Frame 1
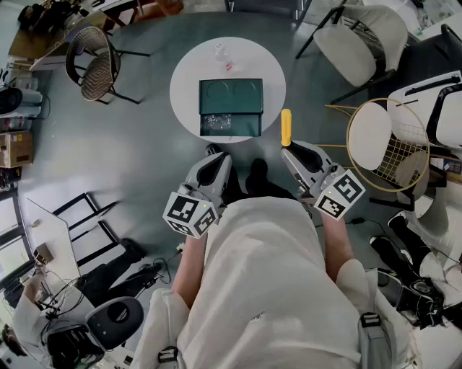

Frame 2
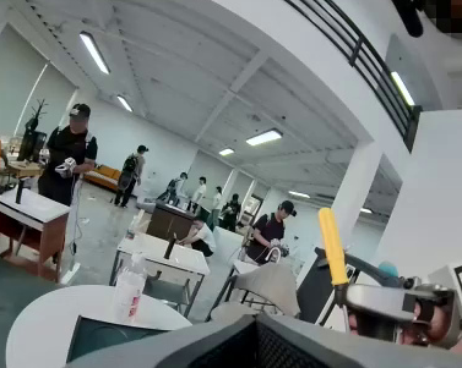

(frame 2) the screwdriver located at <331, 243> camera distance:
0.2 m
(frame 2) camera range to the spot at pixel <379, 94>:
2.2 m
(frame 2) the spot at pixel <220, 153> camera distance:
5.1 m
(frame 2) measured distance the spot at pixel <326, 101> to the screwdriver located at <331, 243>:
2.1 m
